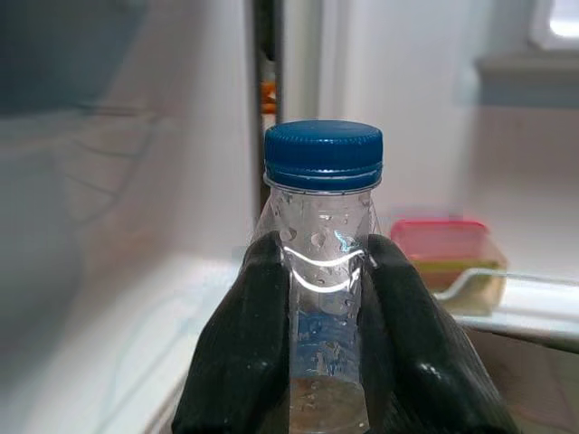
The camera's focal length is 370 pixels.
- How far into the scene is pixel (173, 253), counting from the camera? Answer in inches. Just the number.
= 18.7
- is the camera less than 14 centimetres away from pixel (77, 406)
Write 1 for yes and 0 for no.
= 0
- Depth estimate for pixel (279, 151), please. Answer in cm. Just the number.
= 8.1
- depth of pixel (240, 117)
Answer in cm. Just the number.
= 37.6
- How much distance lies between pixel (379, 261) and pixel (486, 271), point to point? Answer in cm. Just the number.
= 30.0
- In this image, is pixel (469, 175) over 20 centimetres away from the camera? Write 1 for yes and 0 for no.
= 1
